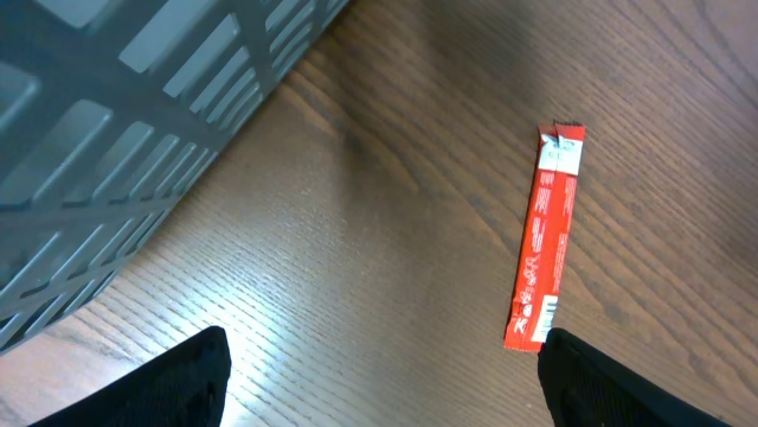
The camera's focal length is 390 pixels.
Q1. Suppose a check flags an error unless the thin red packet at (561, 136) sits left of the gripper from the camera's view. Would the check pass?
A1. No

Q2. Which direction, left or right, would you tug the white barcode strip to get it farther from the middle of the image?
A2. Right

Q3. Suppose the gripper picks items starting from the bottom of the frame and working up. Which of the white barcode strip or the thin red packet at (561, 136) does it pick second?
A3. The thin red packet

